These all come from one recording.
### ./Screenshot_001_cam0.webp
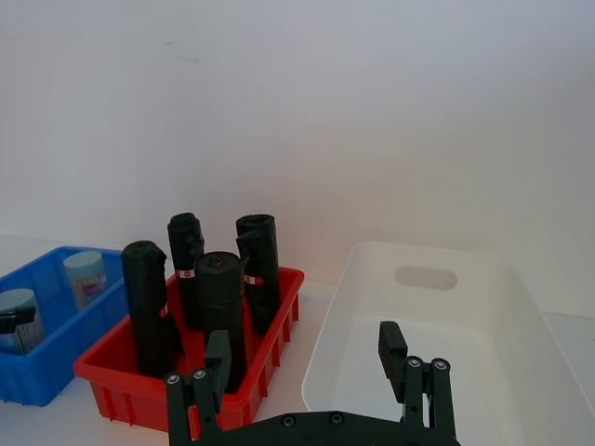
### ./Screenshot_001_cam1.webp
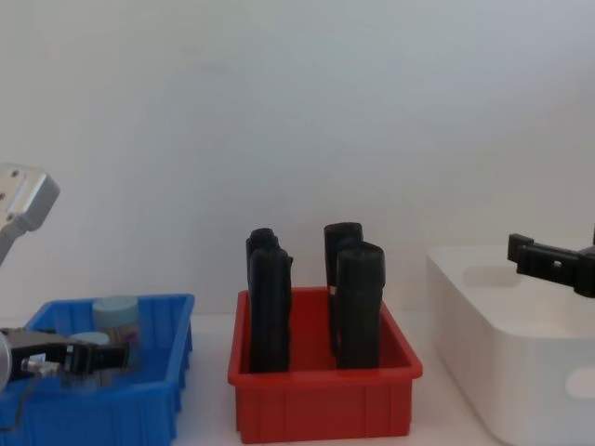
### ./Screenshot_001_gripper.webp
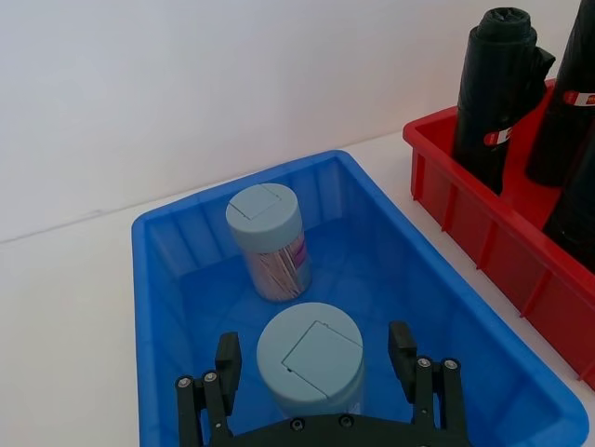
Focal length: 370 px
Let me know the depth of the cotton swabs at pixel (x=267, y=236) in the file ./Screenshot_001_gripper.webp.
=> 225 millimeters.
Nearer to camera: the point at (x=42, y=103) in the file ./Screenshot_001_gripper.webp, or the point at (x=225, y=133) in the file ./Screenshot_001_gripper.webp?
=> The point at (x=42, y=103) in the file ./Screenshot_001_gripper.webp.
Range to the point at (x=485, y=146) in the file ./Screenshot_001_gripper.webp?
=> 255 millimeters.
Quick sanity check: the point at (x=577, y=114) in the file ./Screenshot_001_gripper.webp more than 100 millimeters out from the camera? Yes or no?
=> Yes.
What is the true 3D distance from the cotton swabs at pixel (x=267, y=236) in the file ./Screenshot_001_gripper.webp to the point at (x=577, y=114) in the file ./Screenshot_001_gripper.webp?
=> 256 millimeters.
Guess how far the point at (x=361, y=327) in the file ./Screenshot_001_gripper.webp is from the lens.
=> 256 millimeters.
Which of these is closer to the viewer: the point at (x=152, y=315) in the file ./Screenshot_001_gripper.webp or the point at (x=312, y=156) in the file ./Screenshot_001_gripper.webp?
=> The point at (x=152, y=315) in the file ./Screenshot_001_gripper.webp.
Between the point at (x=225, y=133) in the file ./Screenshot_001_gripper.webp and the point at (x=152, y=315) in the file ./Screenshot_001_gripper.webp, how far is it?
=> 229 millimeters.
